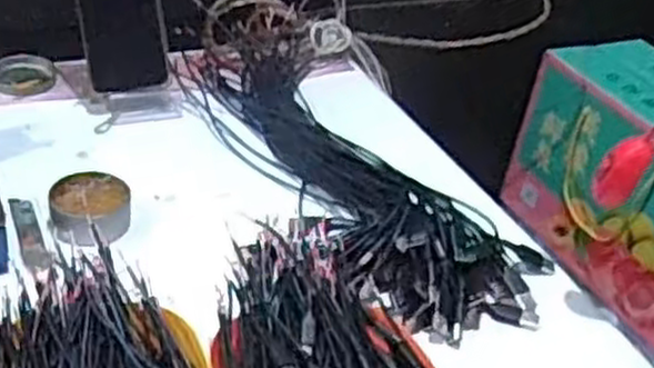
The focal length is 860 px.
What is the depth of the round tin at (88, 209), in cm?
68.9
